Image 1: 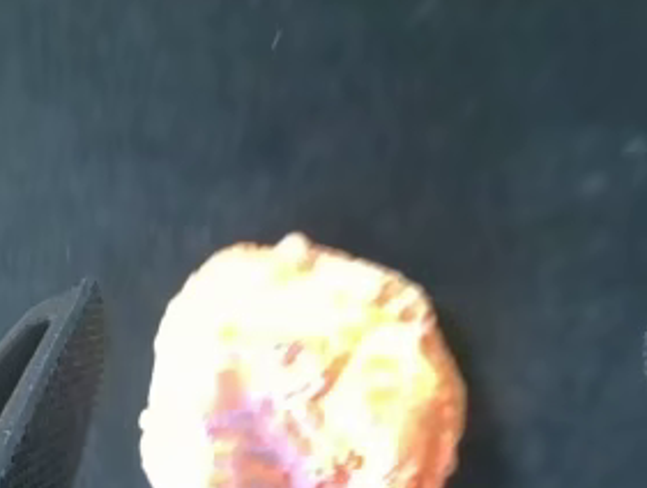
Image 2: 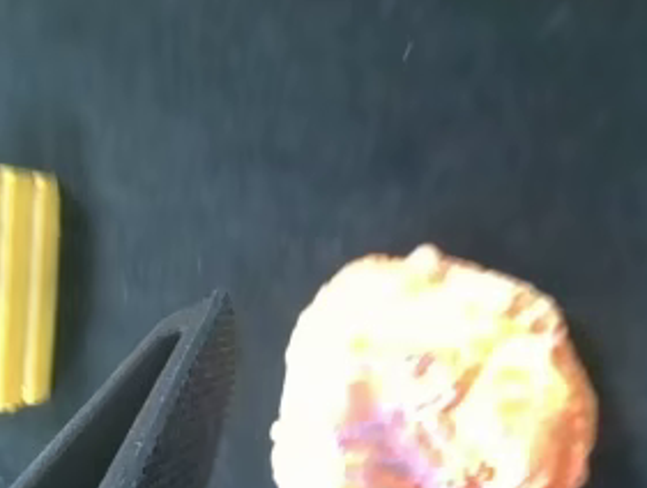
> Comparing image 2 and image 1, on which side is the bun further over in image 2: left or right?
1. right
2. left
1
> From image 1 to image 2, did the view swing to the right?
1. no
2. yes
1
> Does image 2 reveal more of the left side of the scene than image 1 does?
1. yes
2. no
1
